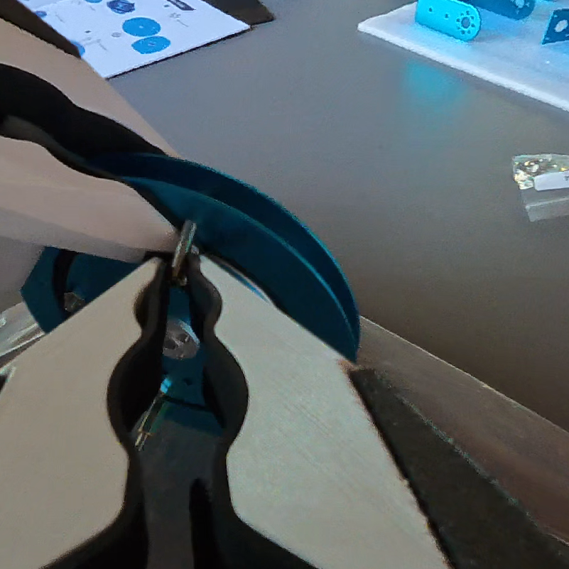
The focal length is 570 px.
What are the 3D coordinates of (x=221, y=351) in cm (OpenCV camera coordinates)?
(-1.2, 1.2, 10.0)

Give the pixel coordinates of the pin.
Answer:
(184, 242)

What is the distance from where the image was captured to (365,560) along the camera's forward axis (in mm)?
67

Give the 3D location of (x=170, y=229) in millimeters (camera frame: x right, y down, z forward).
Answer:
(-31, -14, 149)

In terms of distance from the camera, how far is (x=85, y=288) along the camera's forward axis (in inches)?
6.84

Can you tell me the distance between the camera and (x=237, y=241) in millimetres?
150

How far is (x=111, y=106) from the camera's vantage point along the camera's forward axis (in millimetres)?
160

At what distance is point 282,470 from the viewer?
0.253 feet

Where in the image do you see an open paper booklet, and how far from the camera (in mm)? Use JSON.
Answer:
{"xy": [123, 15], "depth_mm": 559}

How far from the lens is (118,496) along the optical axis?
0.228 ft

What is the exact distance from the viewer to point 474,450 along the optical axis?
22.8 cm

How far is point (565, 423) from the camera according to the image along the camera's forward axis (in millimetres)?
238

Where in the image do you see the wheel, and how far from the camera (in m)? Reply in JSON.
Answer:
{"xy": [278, 273], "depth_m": 0.153}
